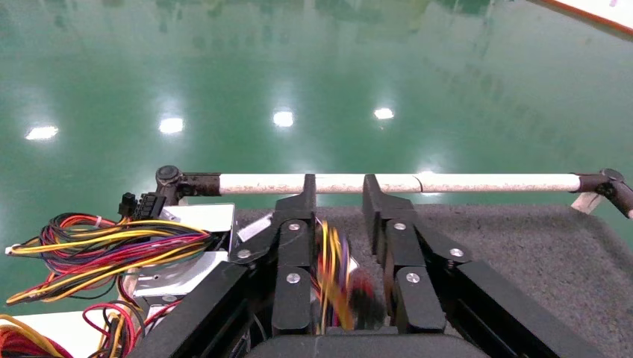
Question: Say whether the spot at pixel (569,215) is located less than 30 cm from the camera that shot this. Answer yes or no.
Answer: no

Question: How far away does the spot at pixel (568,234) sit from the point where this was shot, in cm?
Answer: approx. 49.3 cm

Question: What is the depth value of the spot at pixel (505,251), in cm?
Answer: approx. 45.5 cm

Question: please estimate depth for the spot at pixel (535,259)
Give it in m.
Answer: approx. 0.450 m

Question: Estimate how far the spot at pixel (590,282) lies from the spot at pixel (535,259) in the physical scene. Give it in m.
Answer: approx. 0.071 m

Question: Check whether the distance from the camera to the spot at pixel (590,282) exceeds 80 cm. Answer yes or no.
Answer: no

